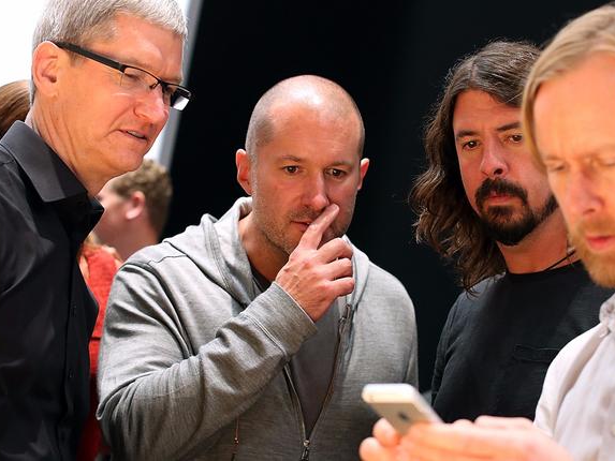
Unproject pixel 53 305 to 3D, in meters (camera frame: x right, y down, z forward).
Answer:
(-0.48, 0.14, 2.07)

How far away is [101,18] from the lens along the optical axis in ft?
7.29

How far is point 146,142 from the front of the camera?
230 centimetres

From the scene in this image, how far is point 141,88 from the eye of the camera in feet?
7.39

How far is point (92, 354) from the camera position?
2.61m

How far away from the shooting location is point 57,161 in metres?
2.17

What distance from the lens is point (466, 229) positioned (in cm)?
279

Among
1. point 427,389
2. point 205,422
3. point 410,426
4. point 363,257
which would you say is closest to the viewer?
point 410,426

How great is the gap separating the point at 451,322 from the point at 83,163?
100cm

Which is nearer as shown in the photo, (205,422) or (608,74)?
(608,74)

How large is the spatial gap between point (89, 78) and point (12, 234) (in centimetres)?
40

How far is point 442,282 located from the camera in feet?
15.4

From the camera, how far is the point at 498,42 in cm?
277

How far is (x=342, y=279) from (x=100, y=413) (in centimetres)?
60

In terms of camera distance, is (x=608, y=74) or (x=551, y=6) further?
(x=551, y=6)

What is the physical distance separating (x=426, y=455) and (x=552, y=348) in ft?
3.10

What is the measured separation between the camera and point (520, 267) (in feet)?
8.32

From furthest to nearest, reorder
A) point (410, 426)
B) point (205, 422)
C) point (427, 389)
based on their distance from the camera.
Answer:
point (427, 389) → point (205, 422) → point (410, 426)

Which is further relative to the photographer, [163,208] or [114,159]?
[163,208]

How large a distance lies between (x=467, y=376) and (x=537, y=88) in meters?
0.97

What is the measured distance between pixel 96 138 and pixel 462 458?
3.71ft

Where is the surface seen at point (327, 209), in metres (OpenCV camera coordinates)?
(0.05, -0.05, 2.52)

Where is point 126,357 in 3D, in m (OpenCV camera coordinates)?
(-0.39, 0.28, 2.36)
